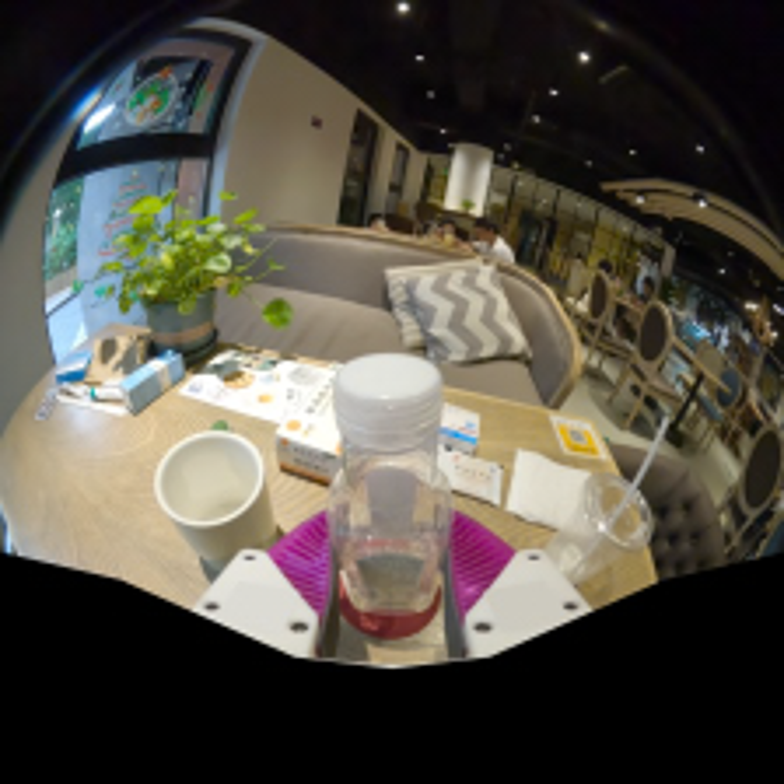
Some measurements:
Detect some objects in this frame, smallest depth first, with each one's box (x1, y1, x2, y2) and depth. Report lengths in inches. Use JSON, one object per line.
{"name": "clear plastic cup", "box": [546, 472, 654, 584], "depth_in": 7.2}
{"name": "white cup", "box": [154, 430, 276, 570], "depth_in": 8.6}
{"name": "cardboard box", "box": [276, 385, 343, 483], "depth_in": 11.1}
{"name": "potted green plant", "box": [74, 189, 290, 364], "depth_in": 12.3}
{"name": "blue tissue pack", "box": [119, 350, 186, 413], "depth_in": 12.8}
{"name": "white napkin", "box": [508, 452, 588, 528], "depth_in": 13.2}
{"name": "cardboard box", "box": [438, 402, 480, 455], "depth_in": 15.1}
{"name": "yellow square card", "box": [550, 416, 606, 458], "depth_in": 17.6}
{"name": "gray chevron pillow", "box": [406, 266, 532, 364], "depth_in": 41.4}
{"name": "gray sofa", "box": [217, 224, 581, 406], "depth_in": 51.9}

